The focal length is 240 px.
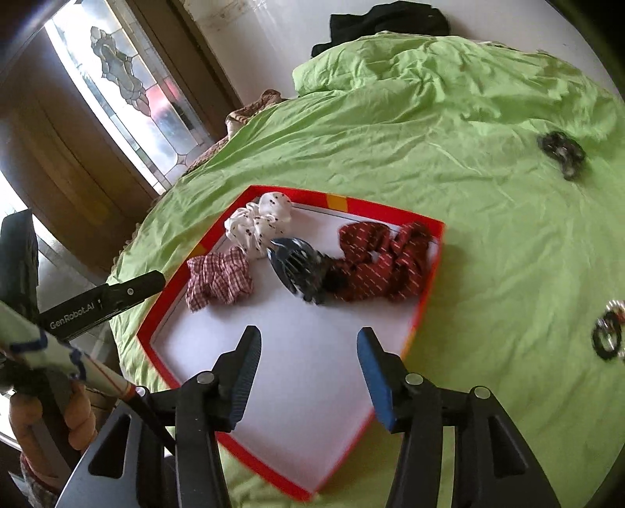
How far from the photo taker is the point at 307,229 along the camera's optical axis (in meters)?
0.276

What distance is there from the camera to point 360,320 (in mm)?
197

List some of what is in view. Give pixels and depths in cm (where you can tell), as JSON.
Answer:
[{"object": "small dark hair accessory", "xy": [562, 150]}, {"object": "dark red dotted scrunchie", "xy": [382, 264], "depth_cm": 19.3}]

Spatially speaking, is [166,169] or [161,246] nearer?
[161,246]

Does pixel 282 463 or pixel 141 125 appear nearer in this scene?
pixel 282 463

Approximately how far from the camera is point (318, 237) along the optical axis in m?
0.266

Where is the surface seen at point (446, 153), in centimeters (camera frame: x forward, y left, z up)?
(28.7, -20.9, 17.5)

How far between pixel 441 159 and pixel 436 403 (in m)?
0.342

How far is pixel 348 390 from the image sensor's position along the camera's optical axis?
0.548 feet

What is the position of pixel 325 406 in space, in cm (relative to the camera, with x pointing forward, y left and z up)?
(16.5, -1.3, -10.6)

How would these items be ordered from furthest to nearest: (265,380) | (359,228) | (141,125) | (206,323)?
(141,125), (206,323), (359,228), (265,380)

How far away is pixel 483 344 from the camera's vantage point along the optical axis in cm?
15.3

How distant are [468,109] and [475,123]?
1.50 inches

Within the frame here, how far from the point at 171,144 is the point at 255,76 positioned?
49.3 cm

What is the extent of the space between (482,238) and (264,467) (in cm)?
29.5

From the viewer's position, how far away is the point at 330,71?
17.68 inches

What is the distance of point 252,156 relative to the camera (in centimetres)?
46.4

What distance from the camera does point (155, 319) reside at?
255 millimetres
